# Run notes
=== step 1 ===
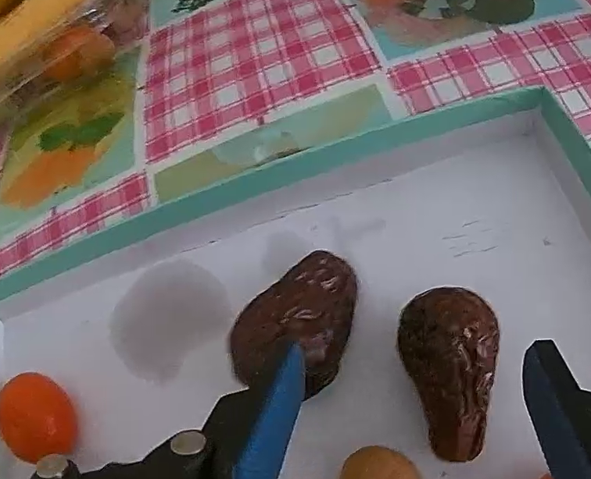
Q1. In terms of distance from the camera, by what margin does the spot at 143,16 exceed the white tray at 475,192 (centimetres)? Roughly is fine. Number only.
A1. 12

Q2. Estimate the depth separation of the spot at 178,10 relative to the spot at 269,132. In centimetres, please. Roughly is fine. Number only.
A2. 8

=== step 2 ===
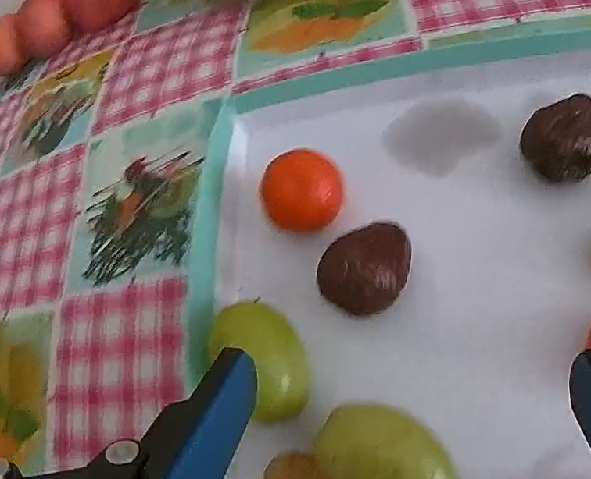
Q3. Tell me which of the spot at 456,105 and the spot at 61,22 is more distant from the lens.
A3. spot at 61,22

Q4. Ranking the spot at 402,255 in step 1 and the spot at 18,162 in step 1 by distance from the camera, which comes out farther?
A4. spot at 18,162 in step 1

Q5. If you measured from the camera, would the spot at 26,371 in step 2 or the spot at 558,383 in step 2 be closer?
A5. spot at 558,383 in step 2

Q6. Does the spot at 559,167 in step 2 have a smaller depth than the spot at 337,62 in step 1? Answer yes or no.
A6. yes

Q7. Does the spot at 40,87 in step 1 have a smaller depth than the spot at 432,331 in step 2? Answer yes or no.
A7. no

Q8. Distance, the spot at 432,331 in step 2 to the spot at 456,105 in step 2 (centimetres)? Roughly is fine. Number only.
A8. 12

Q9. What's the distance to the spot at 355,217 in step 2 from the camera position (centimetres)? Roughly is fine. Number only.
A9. 23

